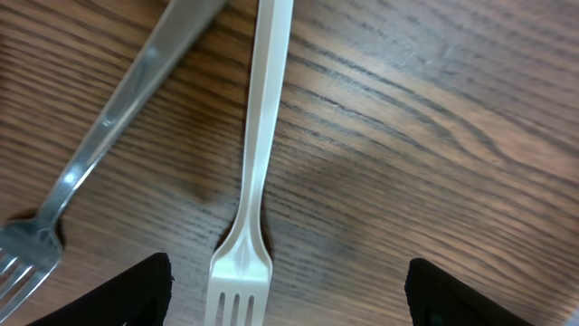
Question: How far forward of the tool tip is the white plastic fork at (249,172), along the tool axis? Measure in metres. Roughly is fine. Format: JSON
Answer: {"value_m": 0.03}

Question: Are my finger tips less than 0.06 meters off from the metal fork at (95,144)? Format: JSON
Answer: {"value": false}

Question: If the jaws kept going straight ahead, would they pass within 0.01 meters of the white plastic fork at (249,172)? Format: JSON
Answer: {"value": false}

